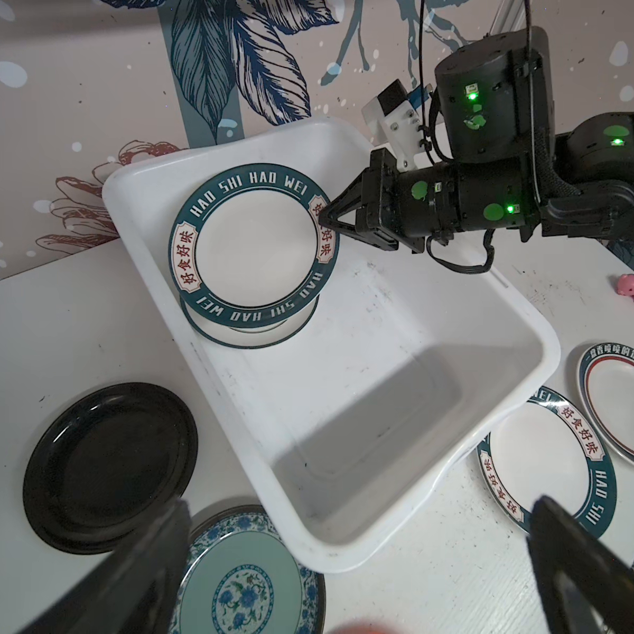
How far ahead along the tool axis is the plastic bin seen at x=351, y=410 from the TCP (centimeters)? 27.8 cm
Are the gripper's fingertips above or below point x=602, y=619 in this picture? above
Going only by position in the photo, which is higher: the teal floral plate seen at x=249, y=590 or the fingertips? the fingertips
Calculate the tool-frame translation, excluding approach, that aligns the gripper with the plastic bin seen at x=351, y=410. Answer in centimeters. left 0.3 cm, down 21.2 cm
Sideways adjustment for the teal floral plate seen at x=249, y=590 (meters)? left 0.099 m
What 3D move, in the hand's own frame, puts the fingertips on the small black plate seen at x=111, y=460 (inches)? left 9.8 in, down 8.1 in, forward 8.0 in
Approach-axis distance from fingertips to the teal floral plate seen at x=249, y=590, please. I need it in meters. 0.128 m
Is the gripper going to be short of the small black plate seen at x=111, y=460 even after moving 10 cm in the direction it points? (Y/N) Y
